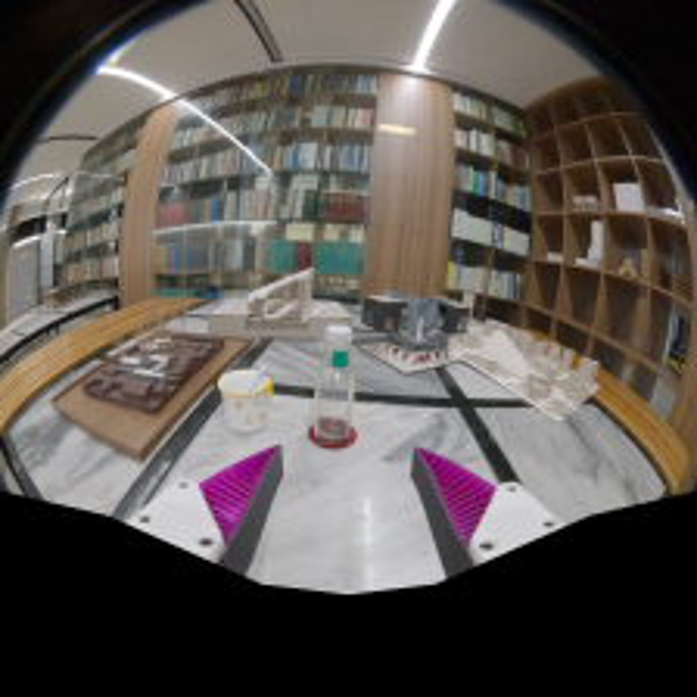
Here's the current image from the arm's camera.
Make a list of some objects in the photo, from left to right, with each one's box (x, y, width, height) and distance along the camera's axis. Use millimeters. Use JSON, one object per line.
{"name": "brown architectural model", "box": [84, 333, 140, 81], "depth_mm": 503}
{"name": "wooden bookshelf", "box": [152, 65, 228, 234], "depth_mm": 2080}
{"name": "white architectural model", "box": [208, 268, 144, 71], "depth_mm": 1017}
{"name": "white polka dot cup", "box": [218, 370, 56, 63], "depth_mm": 433}
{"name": "book", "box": [296, 243, 18, 28], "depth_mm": 2317}
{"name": "clear glass bottle", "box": [314, 324, 41, 121], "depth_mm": 422}
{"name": "wooden bookshelf", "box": [445, 87, 115, 237], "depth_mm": 1880}

